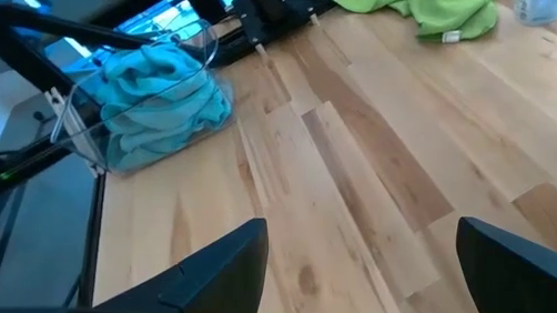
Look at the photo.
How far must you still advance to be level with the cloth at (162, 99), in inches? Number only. 14.8
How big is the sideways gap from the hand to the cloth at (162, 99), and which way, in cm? 23.5 to the left
